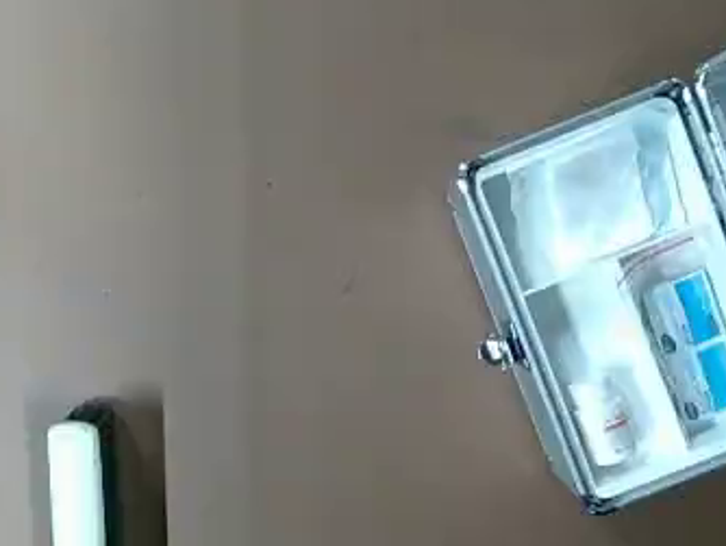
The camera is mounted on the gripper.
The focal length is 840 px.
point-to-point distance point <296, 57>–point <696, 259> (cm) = 33.6
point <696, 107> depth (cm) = 55.0
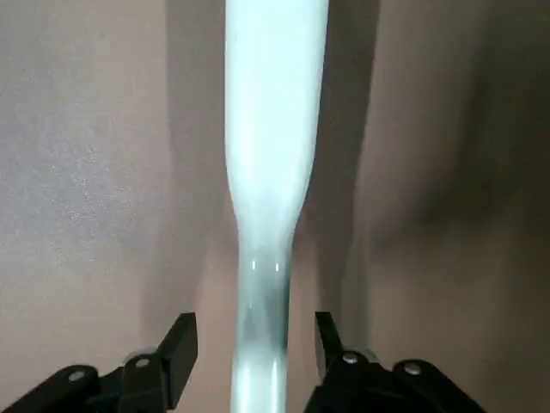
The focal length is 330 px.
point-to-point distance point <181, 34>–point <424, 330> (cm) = 23.3
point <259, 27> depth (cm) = 12.8
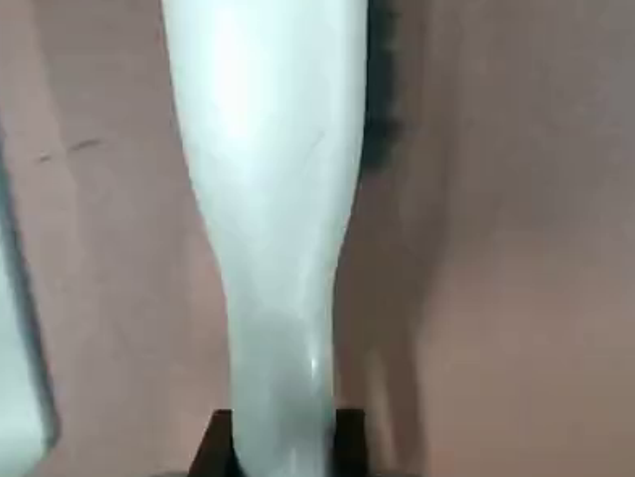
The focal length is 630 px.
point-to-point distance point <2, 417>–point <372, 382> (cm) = 11.6
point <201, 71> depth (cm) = 11.8
